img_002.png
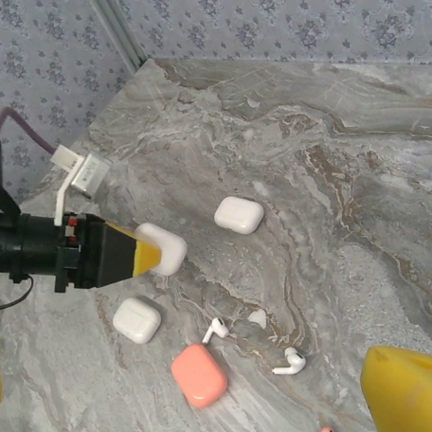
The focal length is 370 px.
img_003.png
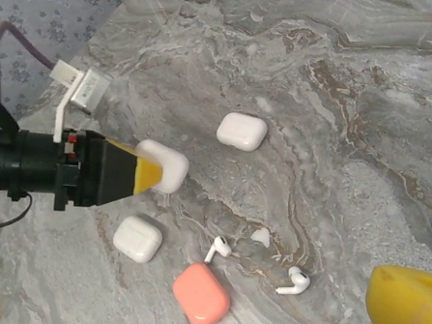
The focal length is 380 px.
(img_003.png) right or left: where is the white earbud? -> Right.
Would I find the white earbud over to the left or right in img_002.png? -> Right.
